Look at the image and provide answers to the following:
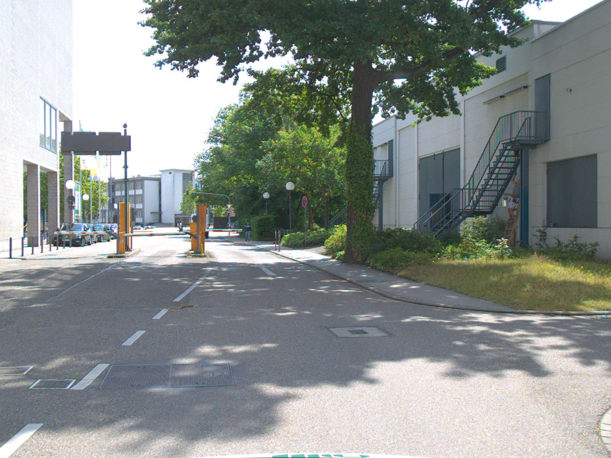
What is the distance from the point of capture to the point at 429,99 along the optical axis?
26.9 m

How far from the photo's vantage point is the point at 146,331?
835cm

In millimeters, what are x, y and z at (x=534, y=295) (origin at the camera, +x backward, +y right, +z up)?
(-11965, 4385, -1221)

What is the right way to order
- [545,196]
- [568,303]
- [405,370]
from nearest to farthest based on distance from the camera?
1. [405,370]
2. [568,303]
3. [545,196]

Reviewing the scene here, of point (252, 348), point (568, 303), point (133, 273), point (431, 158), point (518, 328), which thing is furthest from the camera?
point (431, 158)

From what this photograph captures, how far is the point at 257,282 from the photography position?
15.0 metres

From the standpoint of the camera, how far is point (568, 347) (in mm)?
7588

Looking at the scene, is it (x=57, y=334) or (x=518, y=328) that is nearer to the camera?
(x=57, y=334)

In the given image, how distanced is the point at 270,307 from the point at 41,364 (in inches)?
186

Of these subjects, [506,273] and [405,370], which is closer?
[405,370]

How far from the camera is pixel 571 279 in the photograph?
44.9 ft

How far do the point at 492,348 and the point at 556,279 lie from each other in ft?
23.5

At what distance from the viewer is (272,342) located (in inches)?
306

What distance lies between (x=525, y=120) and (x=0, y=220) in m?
24.4

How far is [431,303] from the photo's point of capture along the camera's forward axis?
11.8 metres

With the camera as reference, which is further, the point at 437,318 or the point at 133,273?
the point at 133,273

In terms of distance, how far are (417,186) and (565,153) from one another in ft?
48.0

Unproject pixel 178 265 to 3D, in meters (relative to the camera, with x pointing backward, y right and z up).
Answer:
(-20.29, -4.22, -1.14)

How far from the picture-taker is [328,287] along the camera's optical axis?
45.7 ft

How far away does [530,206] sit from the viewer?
2406cm

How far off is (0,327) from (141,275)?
8.07 m

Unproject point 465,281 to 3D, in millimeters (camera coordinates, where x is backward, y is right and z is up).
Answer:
(-14162, 3637, -1144)

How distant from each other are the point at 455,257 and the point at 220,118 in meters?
58.6
